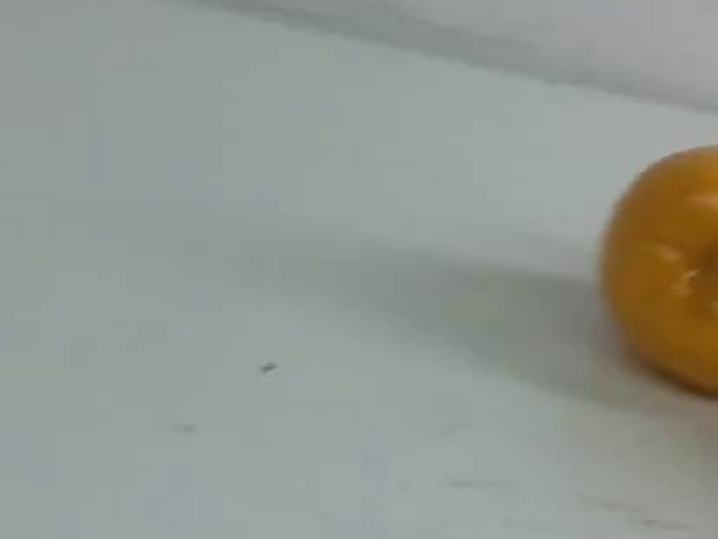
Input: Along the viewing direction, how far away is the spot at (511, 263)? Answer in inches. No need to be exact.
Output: 23 in, roughly.
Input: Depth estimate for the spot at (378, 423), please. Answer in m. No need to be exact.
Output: Its depth is about 0.46 m.
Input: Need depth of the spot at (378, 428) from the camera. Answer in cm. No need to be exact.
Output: It's 46 cm away.
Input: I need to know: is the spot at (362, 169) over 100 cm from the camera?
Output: no
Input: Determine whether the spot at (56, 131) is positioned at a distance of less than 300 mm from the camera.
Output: no
